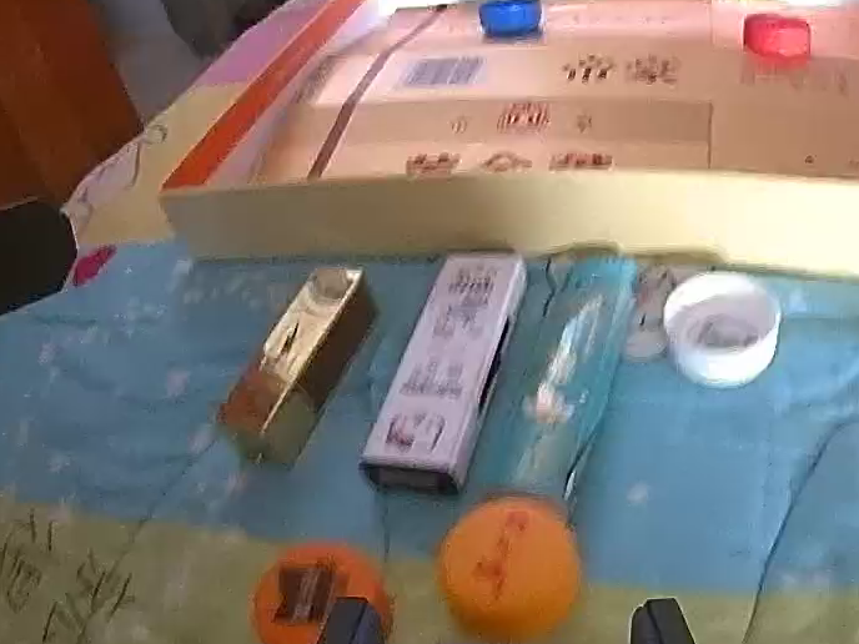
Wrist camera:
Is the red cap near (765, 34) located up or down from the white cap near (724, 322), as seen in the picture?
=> up
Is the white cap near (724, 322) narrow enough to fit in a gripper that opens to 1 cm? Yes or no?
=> no
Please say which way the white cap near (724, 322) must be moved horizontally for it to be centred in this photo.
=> left
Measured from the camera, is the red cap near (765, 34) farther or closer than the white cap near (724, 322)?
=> farther
